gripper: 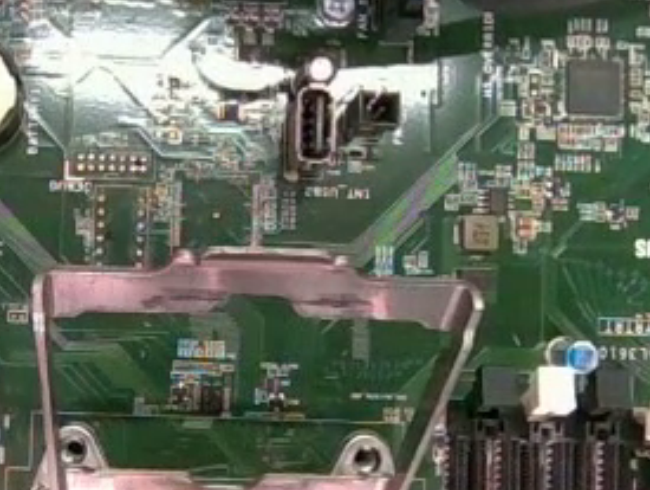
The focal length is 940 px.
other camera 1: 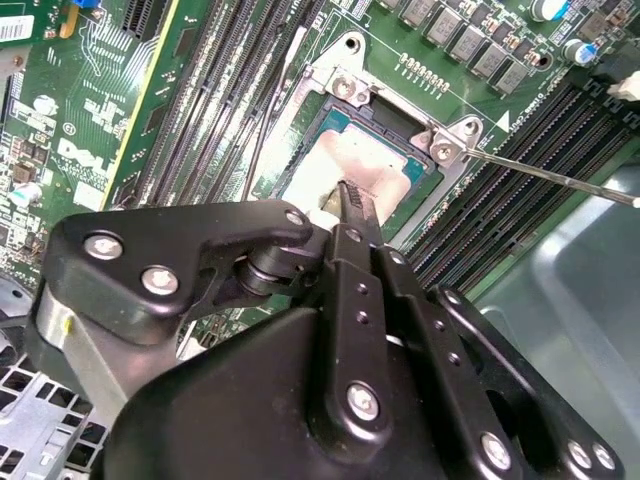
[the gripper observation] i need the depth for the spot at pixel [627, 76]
Along the camera's viewing axis, the spot at pixel [627, 76] is 204 mm out.
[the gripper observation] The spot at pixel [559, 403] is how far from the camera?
The camera is separated from the spot at pixel [559, 403] by 173 mm.
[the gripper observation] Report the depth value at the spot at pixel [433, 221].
Measured from the camera, the spot at pixel [433, 221] is 192 mm away.
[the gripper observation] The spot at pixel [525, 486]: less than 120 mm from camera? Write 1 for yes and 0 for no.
0
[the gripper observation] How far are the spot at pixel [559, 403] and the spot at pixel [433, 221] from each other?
The actual distance between the spot at pixel [559, 403] and the spot at pixel [433, 221] is close to 43 mm.
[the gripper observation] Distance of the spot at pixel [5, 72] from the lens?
Relative to the camera, the spot at pixel [5, 72] sits at a depth of 172 mm.
